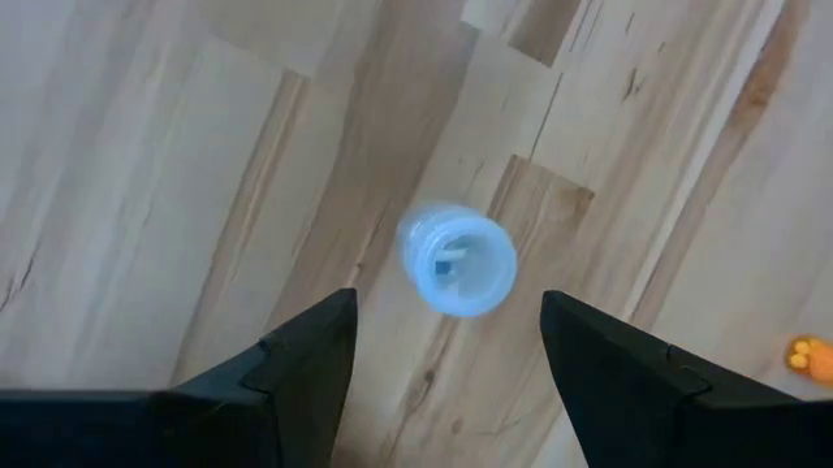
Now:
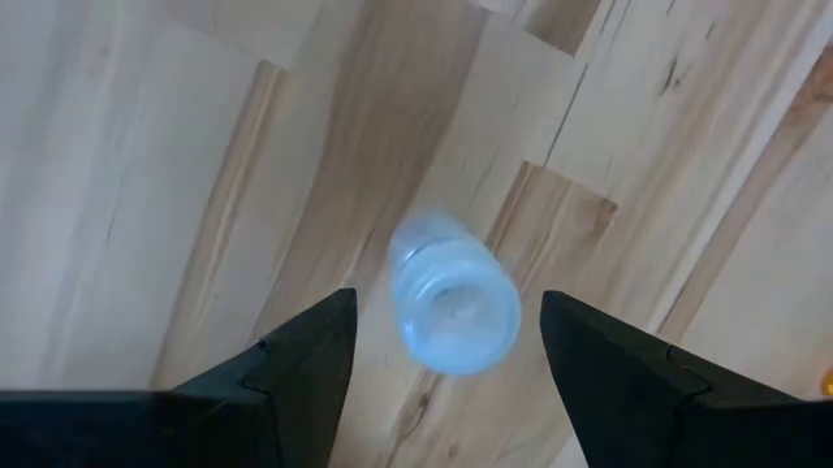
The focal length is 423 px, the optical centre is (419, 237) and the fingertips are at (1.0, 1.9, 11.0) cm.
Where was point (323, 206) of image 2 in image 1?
[336, 200]
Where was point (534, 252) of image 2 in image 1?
[524, 236]
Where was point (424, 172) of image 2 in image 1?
[426, 166]
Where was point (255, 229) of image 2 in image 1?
[277, 221]
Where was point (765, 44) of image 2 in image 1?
[707, 59]
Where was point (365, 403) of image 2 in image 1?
[374, 375]
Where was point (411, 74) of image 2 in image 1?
[415, 82]
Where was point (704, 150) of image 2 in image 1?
[665, 146]
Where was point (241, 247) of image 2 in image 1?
[262, 239]
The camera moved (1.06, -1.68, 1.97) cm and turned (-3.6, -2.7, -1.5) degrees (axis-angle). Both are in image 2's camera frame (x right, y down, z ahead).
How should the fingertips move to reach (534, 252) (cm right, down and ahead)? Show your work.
Match in image 1: (524, 236)
Lens distortion: small
With the camera's turn undone = (524, 236) rotated by (3.6, 2.7, 1.5) degrees = (546, 212)
Shift in y = 212 - 252 = -40 px
Pixels from centre = 212 - 237 = -25 px
Depth = (focal length × move down - pixels from centre × move ahead) / shift = (423 × (-1.68) - (-25) × 1.97) / (-40) = (-710.64 - (-49.25)) / (-40) = -661.39 / (-40) = 16.5 cm
Right of the camera = (x - centre x) × depth / focal length = (534 - 419) × 16.5 / 423 = 4.5 cm
Down from the camera = (y - centre y) × depth / focal length = (252 - 237) × 16.5 / 423 = 0.6 cm
From the fingertips = (right, down, depth) - fingertips = (4.5, 0.6, 16.5) - (1.0, 1.9, 11.0) = (3.5, -1.3, 5.5) cm
Between the fingers? no
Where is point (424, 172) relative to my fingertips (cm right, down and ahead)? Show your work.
Match in image 1: (426, 166)
Lens distortion: small
With the camera's turn undone = (426, 166) rotated by (3.6, 2.7, 1.5) degrees = (448, 139)
Shift in y = 139 - 172 = -33 px
Pixels from centre = 139 - 237 = -98 px
Depth = (focal length × move down - pixels from centre × move ahead) / shift = (423 × (-1.68) - (-98) × 1.97) / (-33) = (-710.64 - (-193.06)) / (-33) = -517.58 / (-33) = 15.7 cm
Right of the camera = (x - centre x) × depth / focal length = (424 - 419) × 15.7 / 423 = 0.2 cm
Down from the camera = (y - centre y) × depth / focal length = (172 - 237) × 15.7 / 423 = -2.4 cm
From the fingertips = (right, down, depth) - fingertips = (0.2, -2.4, 15.7) - (1.0, 1.9, 11.0) = (-0.8, -4.3, 4.7) cm
Between the fingers? no
